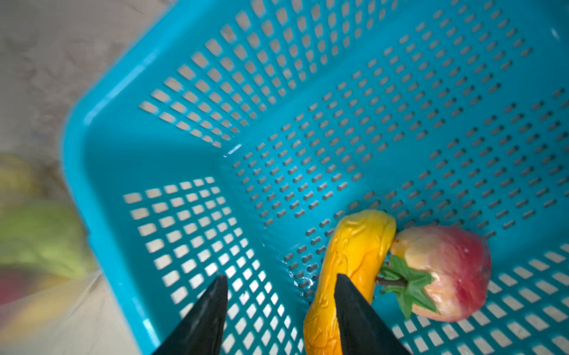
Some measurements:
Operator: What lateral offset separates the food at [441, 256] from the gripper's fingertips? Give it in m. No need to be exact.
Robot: 0.11 m right
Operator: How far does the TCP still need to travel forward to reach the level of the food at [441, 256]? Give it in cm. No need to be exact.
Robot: about 3 cm
